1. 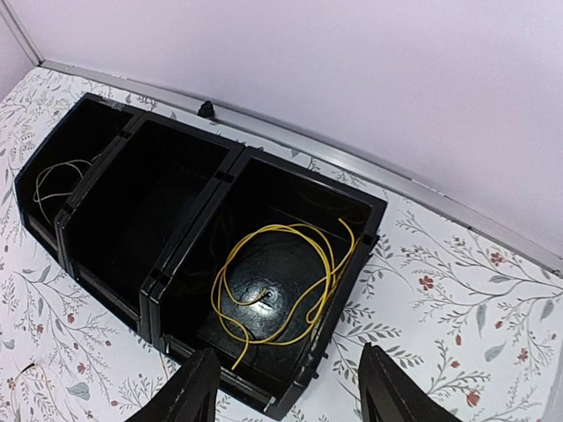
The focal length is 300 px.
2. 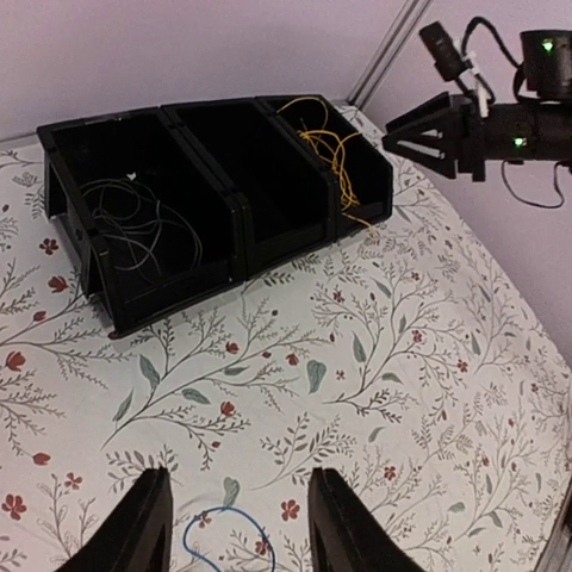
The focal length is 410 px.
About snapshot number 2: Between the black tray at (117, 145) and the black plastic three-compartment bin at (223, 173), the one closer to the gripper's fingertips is the black plastic three-compartment bin.
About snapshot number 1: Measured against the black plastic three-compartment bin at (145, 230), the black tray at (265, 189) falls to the right in the image.
